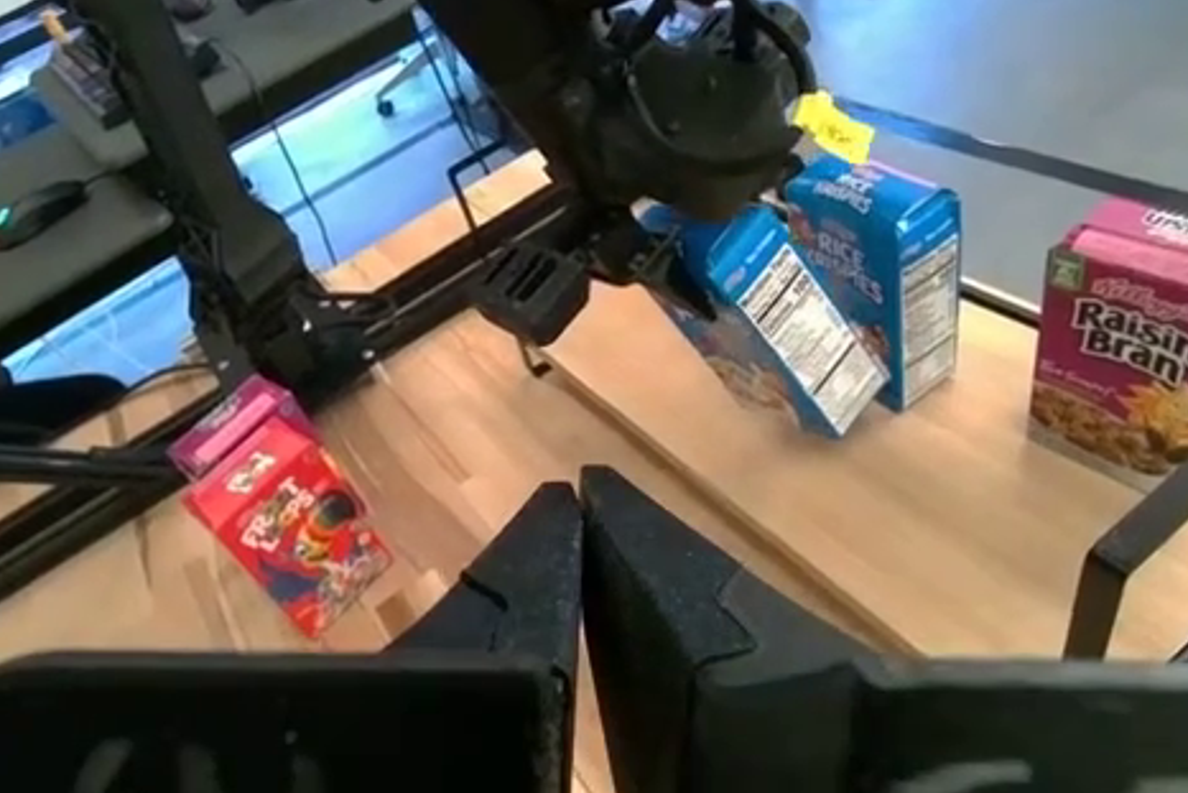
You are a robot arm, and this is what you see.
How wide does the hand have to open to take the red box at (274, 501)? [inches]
2.9 inches

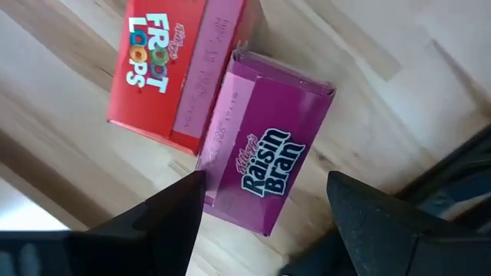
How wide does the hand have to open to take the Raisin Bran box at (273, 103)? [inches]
1.5 inches

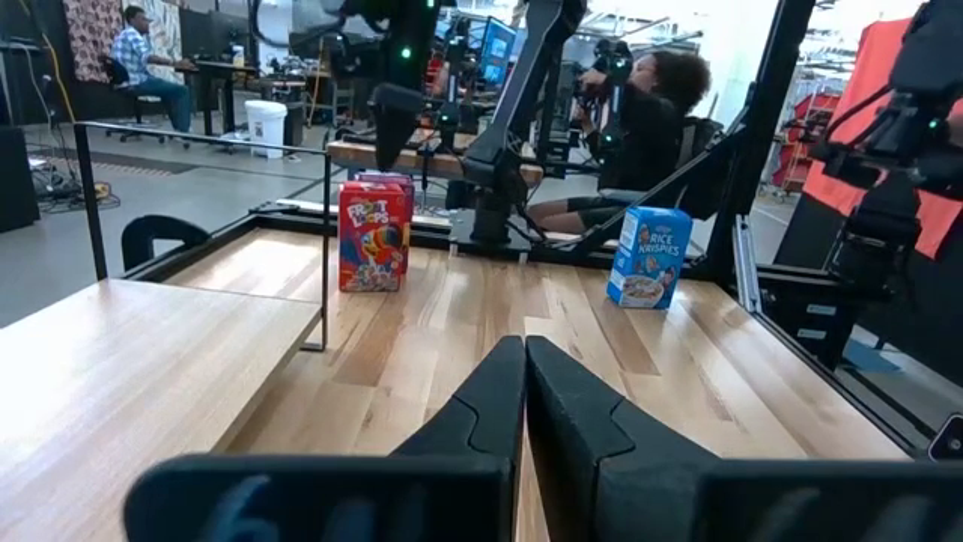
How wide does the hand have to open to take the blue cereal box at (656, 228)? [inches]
3.3 inches

